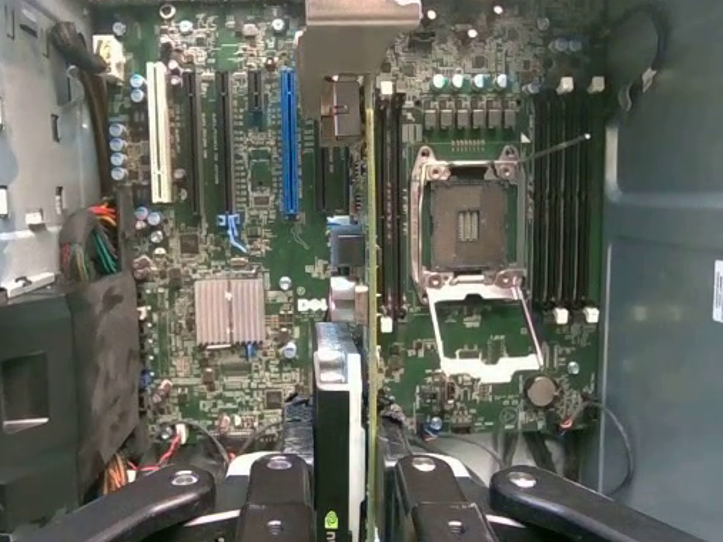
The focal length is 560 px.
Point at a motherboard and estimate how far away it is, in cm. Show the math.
Location: (250, 210)
Edges: (134, 207), (601, 194)
Apparent size = sqrt((601 - 134)**2 + (207 - 194)**2) = 467 px
Actual size ~ 30.6 cm
Depth = focal length * actual size / apparent size = 560 * 30.6 / 467 = 36.7 cm
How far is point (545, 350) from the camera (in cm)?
38.0
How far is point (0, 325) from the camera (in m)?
0.226
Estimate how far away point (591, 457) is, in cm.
38.8
